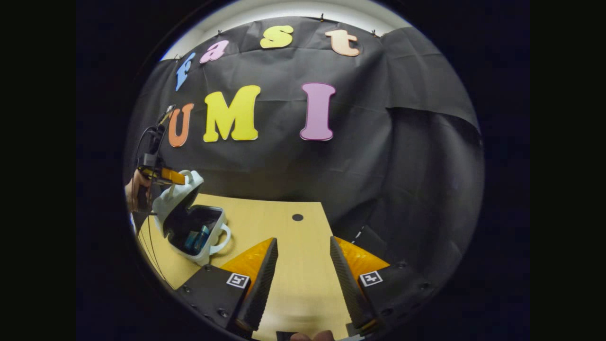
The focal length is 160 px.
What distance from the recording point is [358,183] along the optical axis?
893mm

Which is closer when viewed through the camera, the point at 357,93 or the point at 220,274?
the point at 220,274

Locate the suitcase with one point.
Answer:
(191,227)

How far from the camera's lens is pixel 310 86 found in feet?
2.11

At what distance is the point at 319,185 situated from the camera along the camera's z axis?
2.887 feet

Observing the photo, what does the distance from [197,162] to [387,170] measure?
1.12 metres

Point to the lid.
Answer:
(177, 199)

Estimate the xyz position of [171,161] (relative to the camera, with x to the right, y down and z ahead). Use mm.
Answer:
(-741, -151, 649)

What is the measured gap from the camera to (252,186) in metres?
0.86

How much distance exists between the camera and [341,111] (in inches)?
28.00

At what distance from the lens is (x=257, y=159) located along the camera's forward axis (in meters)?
0.80

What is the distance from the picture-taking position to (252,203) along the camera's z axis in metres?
0.83

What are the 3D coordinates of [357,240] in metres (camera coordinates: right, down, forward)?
(0.446, 0.490, 1.092)

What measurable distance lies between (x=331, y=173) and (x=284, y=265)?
593 millimetres

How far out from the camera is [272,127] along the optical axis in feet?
2.42

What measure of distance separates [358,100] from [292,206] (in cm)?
76.6

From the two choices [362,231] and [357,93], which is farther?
[362,231]

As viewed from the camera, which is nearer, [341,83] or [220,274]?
[220,274]

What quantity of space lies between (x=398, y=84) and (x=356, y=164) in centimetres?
64.7
